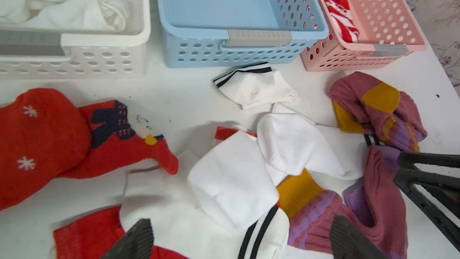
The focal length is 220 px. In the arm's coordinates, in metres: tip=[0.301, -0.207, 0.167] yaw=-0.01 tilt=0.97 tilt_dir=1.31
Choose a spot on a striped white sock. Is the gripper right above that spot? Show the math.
Striped white sock: at (238, 183)
Spot straight below the gripper: (194, 223)
Gap right in the picture ≈ 0.037 m
Gap up in the picture ≈ 0.034 m
Picture right, in the arm's axes = (cos(yaw), sin(yaw)) = (cos(-0.01), sin(-0.01)) = (1.000, -0.010)
Picture up, in the arm's axes = (-sin(yaw), cos(yaw)) = (0.010, 1.000)
Move = gap right * picture right + gap up * picture up = 0.037 * (1.000, -0.010) + 0.034 * (0.010, 1.000) = (0.037, 0.034) m
New position = tip + move = (0.301, -0.207) + (0.037, 0.034) = (0.338, -0.173) m
Length of the move = sqrt(0.037^2 + 0.034^2) = 0.050 m
Lined up (within 0.02 m)? 0.050 >= 0.02, so no
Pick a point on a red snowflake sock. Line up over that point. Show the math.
Red snowflake sock: at (2, 155)
Spot straight below the gripper: (194, 223)
Gap right in the picture ≈ -0.158 m
Gap up in the picture ≈ 0.046 m
Picture right, in the arm's axes = (cos(yaw), sin(yaw)) = (cos(-0.01), sin(-0.01)) = (1.000, -0.010)
Picture up, in the arm's axes = (-sin(yaw), cos(yaw)) = (0.010, 1.000)
Move = gap right * picture right + gap up * picture up = -0.158 * (1.000, -0.010) + 0.046 * (0.010, 1.000) = (-0.158, 0.048) m
New position = tip + move = (0.301, -0.207) + (-0.158, 0.048) = (0.143, -0.159) m
Length of the move = sqrt((-0.158)^2 + 0.048^2) = 0.165 m
Already lined up (within 0.02 m)? 0.165 >= 0.02, so no
